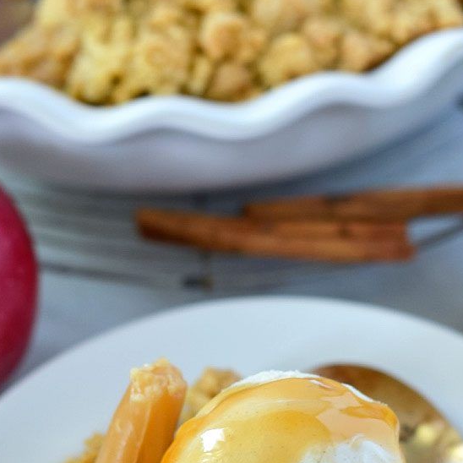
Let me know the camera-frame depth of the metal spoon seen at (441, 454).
about 35.4 cm
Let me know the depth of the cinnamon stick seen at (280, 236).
about 42.4 cm
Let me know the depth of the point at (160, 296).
about 42.7 cm
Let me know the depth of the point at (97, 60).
about 40.3 cm
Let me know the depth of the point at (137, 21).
about 41.2 cm
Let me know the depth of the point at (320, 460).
about 29.9 cm
